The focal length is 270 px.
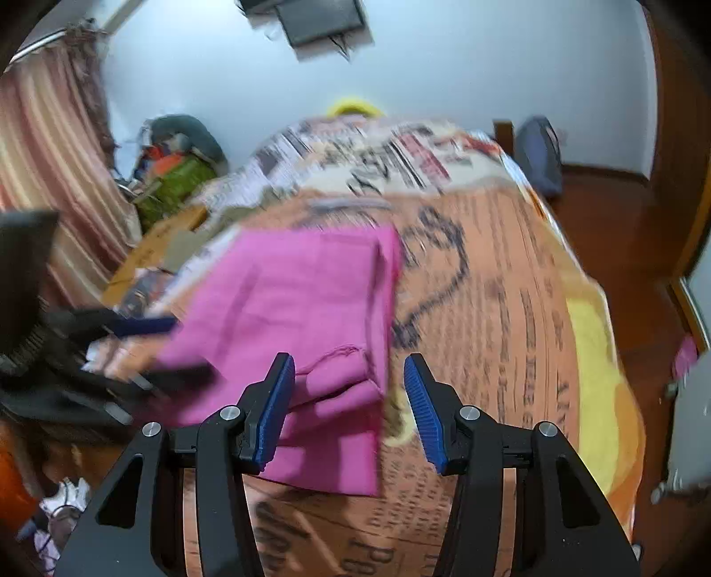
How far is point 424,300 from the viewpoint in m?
0.248

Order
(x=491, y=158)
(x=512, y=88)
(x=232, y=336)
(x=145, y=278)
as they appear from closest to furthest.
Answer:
(x=232, y=336) < (x=491, y=158) < (x=145, y=278) < (x=512, y=88)

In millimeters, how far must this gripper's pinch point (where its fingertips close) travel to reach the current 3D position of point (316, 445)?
46

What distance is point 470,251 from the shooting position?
283mm

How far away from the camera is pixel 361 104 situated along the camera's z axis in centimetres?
124.5

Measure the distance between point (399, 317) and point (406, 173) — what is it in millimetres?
317

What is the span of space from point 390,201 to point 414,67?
1.284 metres

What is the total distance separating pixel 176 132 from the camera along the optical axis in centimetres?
126.7

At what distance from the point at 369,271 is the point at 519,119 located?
5.333 ft

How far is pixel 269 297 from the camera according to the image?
7.94 inches

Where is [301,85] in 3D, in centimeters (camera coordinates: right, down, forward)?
(-26.1, -117.4, 119.7)

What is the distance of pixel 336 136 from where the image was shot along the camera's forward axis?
2.174 feet

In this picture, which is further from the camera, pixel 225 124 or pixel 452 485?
pixel 225 124

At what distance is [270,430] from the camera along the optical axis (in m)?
0.077

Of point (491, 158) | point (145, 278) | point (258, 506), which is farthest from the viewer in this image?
point (145, 278)

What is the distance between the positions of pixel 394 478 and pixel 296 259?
0.181m

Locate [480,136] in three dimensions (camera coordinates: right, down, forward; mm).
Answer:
(427, -507, 701)

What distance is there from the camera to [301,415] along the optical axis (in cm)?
12.8

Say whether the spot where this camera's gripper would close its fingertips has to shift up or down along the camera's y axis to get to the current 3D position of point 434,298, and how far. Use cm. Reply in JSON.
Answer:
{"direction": "up", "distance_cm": 3.3}

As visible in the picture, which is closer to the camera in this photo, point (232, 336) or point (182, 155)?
point (232, 336)

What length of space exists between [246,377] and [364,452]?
0.267 ft

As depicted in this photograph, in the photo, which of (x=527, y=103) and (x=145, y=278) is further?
(x=527, y=103)

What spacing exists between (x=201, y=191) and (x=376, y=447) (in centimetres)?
129.4

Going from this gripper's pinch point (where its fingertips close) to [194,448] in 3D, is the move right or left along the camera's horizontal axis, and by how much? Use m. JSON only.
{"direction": "left", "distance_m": 0.047}

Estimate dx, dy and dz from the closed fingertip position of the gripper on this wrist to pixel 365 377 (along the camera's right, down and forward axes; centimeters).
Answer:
(0.7, 0.4, 0.0)

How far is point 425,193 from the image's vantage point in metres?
0.384

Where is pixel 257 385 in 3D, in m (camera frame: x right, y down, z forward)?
(-0.033, 0.034, 0.093)
